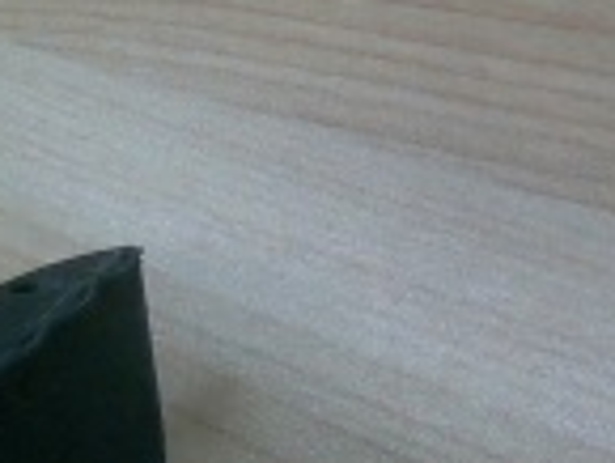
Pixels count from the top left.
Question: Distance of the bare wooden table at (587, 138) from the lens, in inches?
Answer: Approximately 4.2 inches

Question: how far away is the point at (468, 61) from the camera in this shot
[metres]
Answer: Approximately 0.116 metres

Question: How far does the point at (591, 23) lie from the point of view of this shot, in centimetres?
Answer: Approximately 11.5 centimetres

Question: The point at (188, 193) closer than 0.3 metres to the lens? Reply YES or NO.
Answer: YES

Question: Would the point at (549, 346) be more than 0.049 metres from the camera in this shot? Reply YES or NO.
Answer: YES

